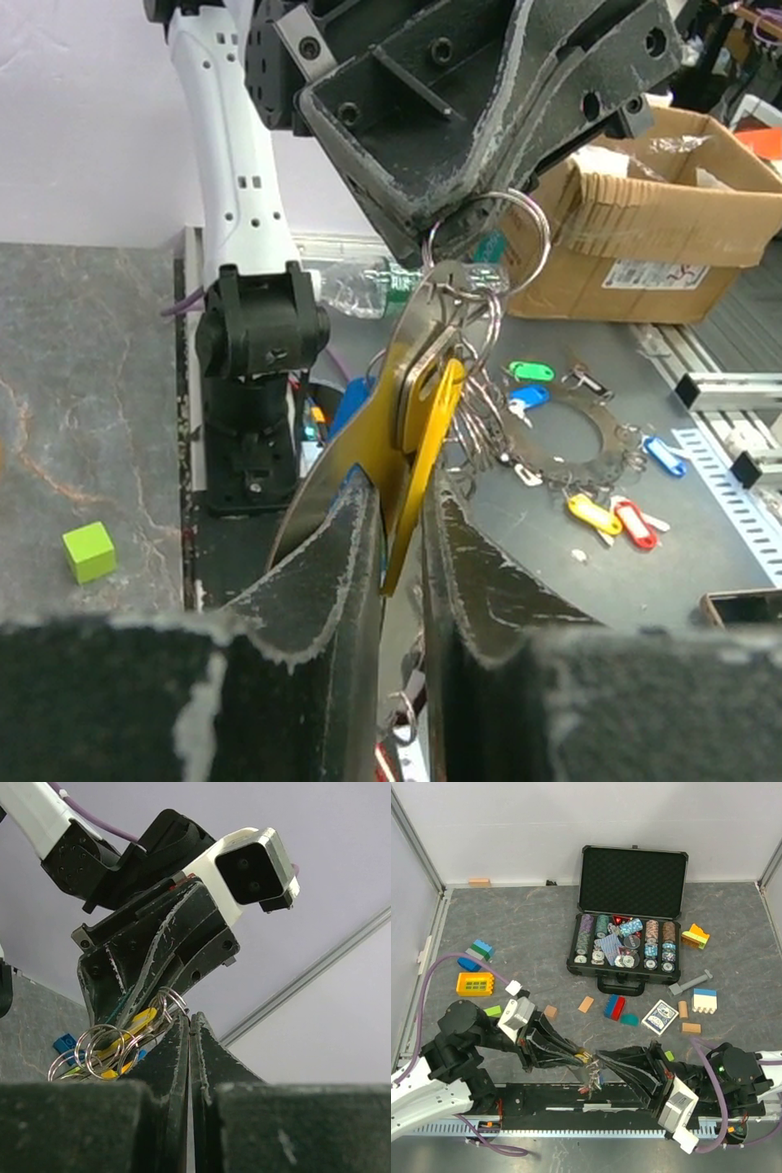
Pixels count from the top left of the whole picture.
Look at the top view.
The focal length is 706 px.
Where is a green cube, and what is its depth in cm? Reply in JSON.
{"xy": [86, 553], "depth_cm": 44.8}
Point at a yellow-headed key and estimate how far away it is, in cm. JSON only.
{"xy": [424, 427], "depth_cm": 12.9}
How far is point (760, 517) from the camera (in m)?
0.645
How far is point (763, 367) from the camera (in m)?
2.444
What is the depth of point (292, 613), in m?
0.075
